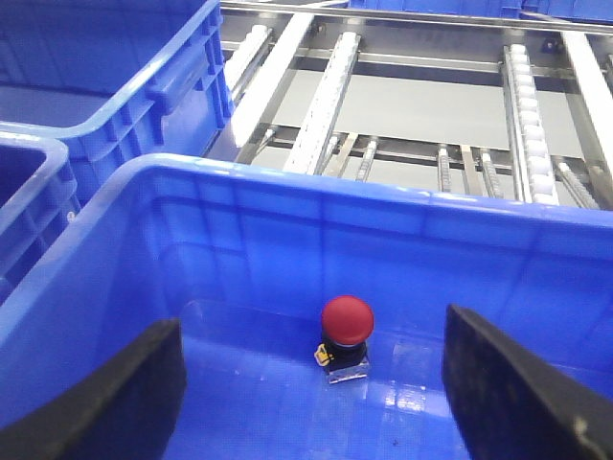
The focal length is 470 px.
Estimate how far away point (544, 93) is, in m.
0.842
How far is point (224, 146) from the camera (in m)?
0.587
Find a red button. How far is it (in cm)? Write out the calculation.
Location: (348, 320)
Opposite edges: (322, 320), (373, 320)
Span in pixels = 373 - 322 = 51 px
Physical span ≈ 3.6 cm
Distance = focal length * physical span / span in pixels = 470 * 3.6 / 51 = 33.2 cm
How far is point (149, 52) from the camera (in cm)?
63.8
